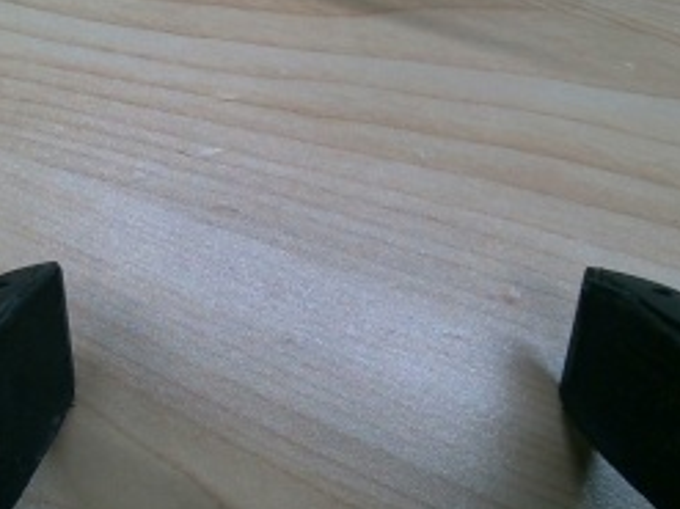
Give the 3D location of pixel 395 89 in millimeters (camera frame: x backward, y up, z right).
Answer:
(-134, 36, 12)

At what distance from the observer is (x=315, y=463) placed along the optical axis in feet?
0.31

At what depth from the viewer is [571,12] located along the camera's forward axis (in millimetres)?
151

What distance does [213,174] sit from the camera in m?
0.12

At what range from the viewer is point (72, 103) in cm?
12.4

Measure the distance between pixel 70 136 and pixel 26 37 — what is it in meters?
0.03

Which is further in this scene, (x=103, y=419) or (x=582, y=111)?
(x=582, y=111)

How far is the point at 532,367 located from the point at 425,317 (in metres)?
0.02

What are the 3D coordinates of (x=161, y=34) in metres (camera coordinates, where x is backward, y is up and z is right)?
(-0.136, 0.051, -0.041)

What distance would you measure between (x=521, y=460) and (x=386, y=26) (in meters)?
0.10

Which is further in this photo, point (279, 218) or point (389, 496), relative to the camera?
point (279, 218)

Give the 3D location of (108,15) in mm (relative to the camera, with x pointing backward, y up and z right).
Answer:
(-137, 57, -55)

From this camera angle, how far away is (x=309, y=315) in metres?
0.11

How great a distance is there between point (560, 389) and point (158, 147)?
0.09 meters

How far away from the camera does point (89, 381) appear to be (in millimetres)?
96

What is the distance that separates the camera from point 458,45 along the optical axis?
0.14m

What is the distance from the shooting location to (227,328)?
104 millimetres

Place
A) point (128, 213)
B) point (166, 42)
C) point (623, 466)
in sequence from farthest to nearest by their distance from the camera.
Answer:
point (166, 42) → point (128, 213) → point (623, 466)

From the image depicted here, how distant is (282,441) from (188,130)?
0.07 meters

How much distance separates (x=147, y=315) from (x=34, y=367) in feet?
0.11

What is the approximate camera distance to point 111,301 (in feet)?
0.34

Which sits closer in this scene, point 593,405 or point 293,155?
point 593,405

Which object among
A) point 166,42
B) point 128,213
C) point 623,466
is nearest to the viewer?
point 623,466
